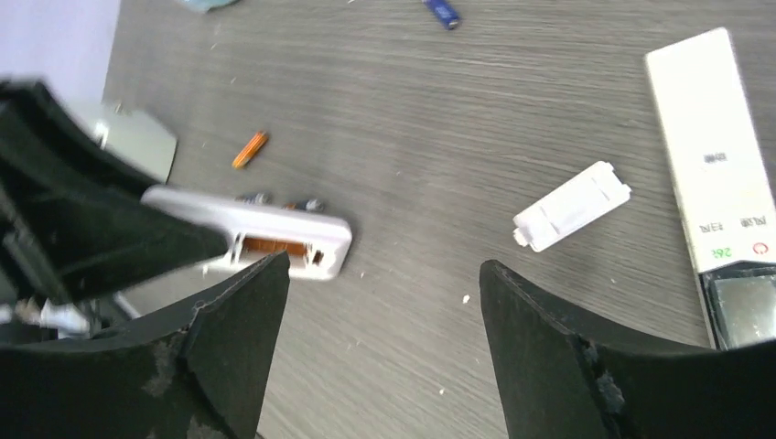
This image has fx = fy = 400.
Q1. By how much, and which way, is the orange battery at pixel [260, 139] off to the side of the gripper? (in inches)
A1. Left by 4.4 inches.

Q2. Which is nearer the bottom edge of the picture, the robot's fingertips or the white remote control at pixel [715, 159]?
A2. The robot's fingertips.

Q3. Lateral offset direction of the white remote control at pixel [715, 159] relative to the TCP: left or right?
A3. Right.

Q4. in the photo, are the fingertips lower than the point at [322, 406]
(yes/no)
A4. No.

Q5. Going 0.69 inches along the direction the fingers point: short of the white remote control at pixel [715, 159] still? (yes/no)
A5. Yes.

